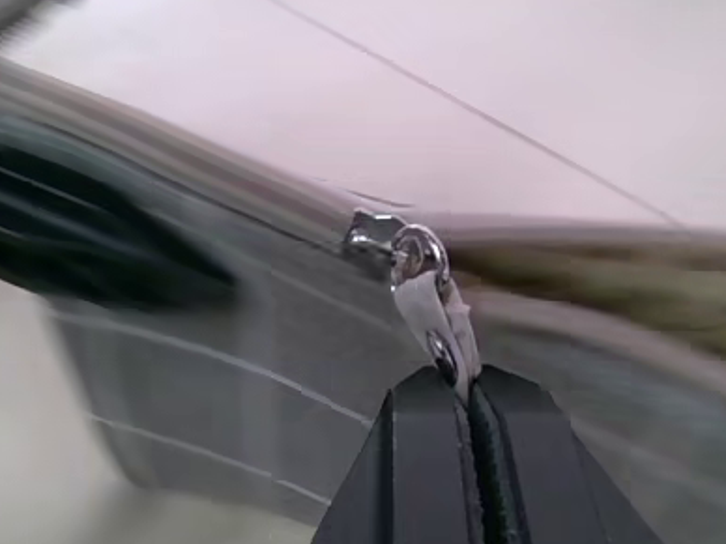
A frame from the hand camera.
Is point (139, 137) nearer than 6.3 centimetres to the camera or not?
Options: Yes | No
No
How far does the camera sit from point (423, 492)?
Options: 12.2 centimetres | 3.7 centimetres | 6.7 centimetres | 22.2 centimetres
6.7 centimetres
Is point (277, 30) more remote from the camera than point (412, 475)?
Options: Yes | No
Yes
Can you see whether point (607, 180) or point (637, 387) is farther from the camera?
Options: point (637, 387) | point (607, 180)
point (607, 180)
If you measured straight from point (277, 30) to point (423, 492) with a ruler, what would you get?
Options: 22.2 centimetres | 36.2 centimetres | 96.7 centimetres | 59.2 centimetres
36.2 centimetres
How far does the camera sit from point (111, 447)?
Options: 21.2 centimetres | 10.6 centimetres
21.2 centimetres
